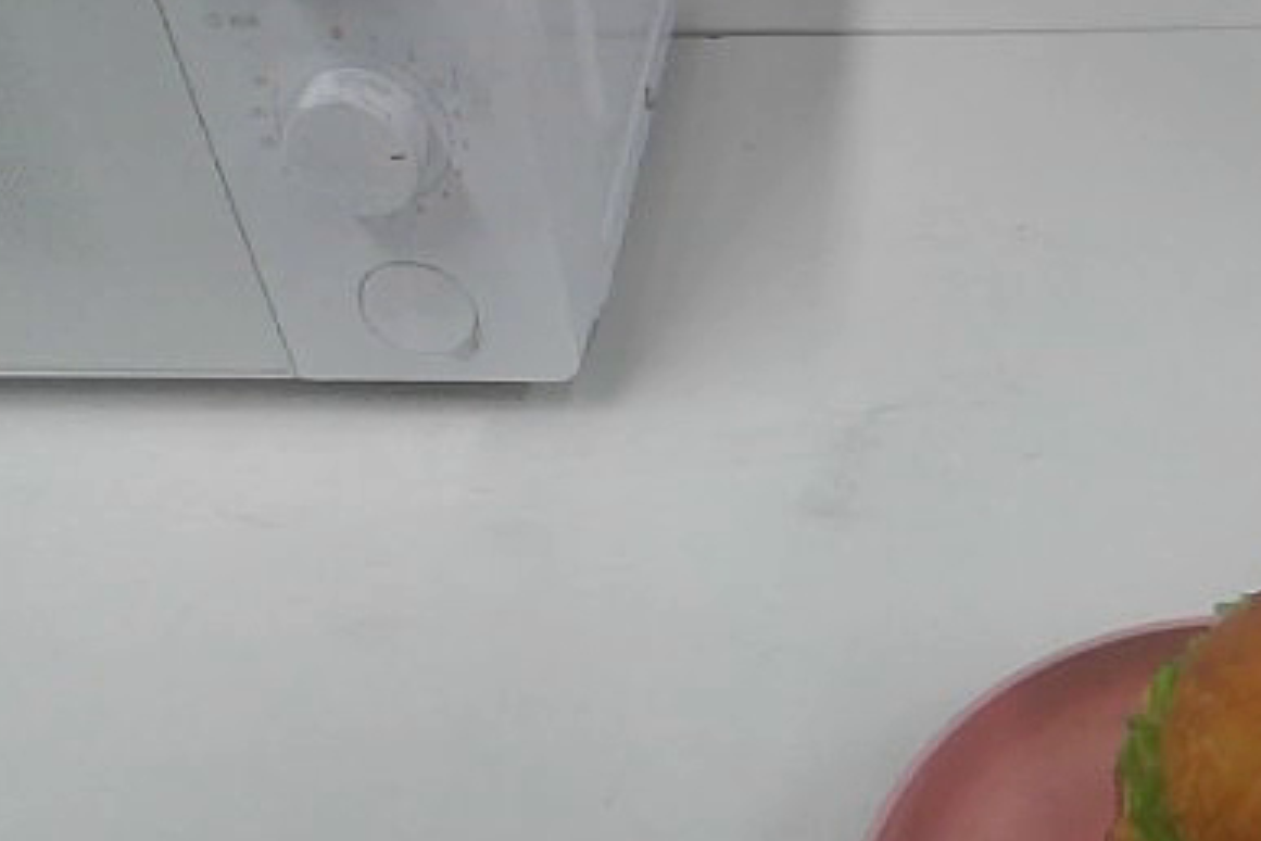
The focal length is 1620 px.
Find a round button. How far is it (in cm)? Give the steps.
Location: (418, 311)
Endpoints: (360, 308), (474, 308)
Apparent size = 474 − 360 = 114 px
True size ≈ 3.6 cm
Depth = focal length × true size ÷ apparent size = 1620 × 3.6 ÷ 114 = 51.2 cm
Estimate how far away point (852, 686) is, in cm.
45.7
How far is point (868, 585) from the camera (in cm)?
48.3
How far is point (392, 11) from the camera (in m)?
0.43
